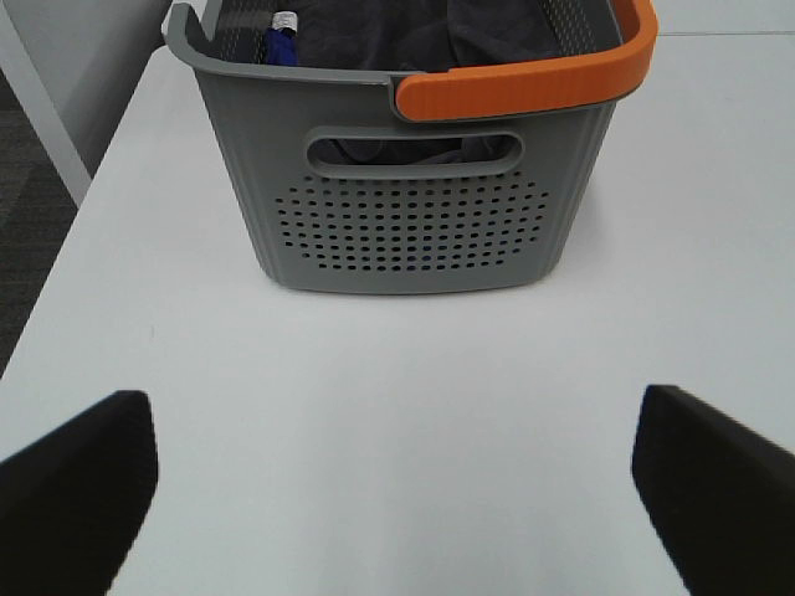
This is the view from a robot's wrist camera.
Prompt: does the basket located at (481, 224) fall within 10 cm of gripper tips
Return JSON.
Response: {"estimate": false}

